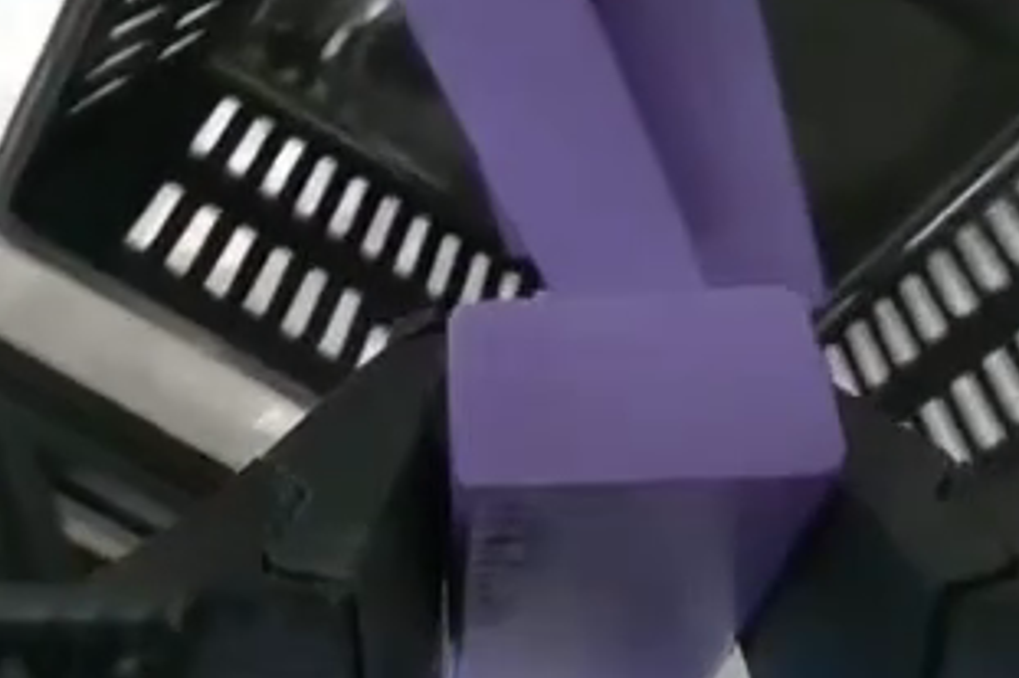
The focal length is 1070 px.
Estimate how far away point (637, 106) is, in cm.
16.5
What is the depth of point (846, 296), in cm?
21.0
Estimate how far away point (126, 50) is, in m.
0.160
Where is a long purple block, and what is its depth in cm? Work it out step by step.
Pixel: (643, 404)
Endpoints: (463, 525), (804, 525)
Size in the image = 804 - 463 = 341 px
Real size ~ 2.5 cm
Distance from the camera = focal length * real size / size in the image = 1070 * 2.5 / 341 = 7.8 cm
